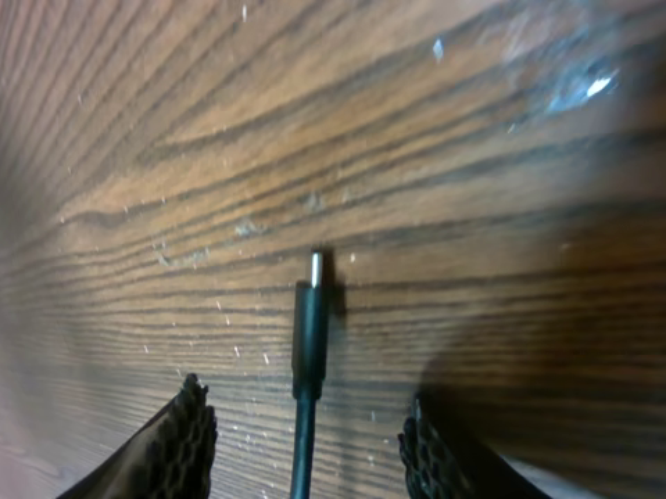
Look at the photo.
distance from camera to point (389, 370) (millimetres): 101
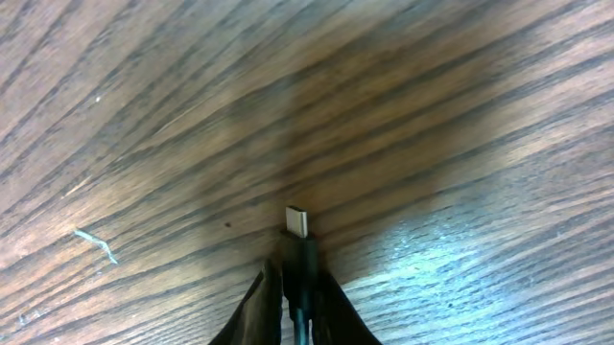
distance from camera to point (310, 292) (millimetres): 91
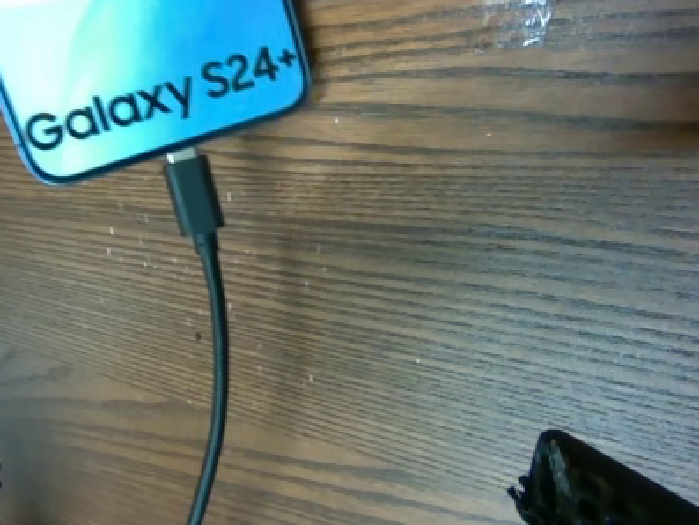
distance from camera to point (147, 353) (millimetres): 239
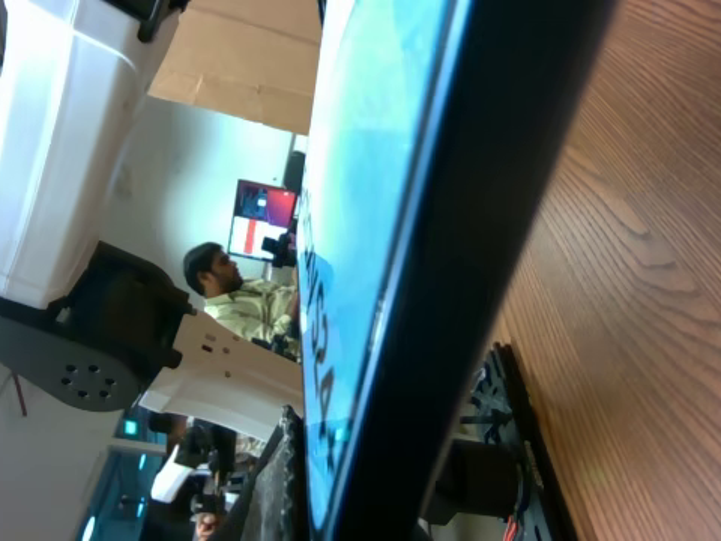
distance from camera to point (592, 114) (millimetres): 487
